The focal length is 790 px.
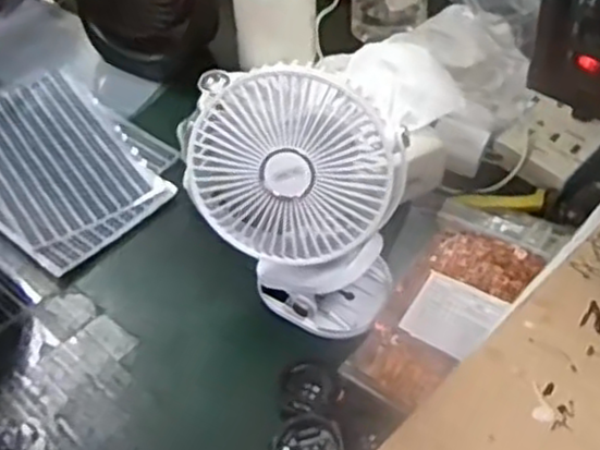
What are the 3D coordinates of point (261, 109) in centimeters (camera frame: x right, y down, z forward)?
(-2.7, -8.3, 55.8)

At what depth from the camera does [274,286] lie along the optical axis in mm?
654

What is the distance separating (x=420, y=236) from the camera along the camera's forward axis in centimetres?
71.1

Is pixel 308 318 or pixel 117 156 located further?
pixel 117 156

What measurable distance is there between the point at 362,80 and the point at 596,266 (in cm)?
30.5

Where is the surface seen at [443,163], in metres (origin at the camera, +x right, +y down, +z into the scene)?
(0.128, -0.055, 0.699)

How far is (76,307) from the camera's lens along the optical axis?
0.652 m

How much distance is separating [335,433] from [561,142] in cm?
34.8

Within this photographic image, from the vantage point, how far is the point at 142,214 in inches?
28.06

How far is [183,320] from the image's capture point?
647 millimetres

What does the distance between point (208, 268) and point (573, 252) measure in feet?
1.017

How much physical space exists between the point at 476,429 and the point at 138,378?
0.964ft

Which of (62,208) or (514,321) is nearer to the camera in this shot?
(514,321)

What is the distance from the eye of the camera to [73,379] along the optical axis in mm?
611

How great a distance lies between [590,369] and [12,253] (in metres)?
0.486

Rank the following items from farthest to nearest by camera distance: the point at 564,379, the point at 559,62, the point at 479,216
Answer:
the point at 479,216 > the point at 559,62 > the point at 564,379

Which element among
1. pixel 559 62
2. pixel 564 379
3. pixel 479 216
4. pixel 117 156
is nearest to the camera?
pixel 564 379

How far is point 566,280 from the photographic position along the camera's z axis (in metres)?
0.476

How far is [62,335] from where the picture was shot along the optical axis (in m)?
0.636

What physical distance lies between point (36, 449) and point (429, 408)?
1.015 feet

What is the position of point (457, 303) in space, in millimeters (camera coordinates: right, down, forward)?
(122, 60, 608)

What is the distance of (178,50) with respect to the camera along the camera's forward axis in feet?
2.699

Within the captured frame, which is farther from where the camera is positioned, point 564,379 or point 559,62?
point 559,62
